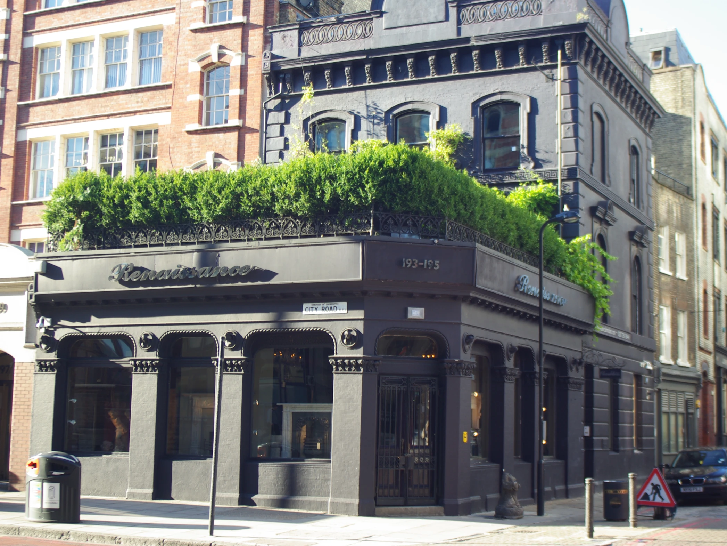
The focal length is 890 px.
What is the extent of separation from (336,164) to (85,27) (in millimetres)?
14178

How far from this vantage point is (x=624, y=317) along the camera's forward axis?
2845 cm

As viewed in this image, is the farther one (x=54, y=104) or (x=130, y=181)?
(x=54, y=104)

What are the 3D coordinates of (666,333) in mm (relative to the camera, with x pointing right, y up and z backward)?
(12415, -2485, -36063)

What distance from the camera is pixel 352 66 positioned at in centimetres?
2549

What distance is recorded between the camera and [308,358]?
18399 mm

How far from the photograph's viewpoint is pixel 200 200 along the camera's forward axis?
63.6ft

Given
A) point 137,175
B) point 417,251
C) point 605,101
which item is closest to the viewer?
point 417,251

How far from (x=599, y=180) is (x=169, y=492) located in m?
14.9

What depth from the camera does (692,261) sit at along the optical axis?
38961 mm

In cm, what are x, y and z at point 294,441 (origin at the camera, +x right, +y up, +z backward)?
(-143, -349, -1840)

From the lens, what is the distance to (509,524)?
16.9 m

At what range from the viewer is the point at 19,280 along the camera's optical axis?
21.1 metres

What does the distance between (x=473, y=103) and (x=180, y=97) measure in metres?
8.99

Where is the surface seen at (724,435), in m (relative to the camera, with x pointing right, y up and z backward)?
(17.99, -8.08, -43.84)

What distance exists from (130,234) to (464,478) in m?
9.27

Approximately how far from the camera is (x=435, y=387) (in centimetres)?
1805

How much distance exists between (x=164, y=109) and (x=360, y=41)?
649cm

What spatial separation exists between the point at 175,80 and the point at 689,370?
80.1 ft

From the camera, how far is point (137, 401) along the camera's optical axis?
63.8 feet

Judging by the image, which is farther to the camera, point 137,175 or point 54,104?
point 54,104

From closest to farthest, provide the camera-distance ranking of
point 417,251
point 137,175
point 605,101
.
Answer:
point 417,251, point 137,175, point 605,101

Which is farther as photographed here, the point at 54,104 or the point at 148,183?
the point at 54,104
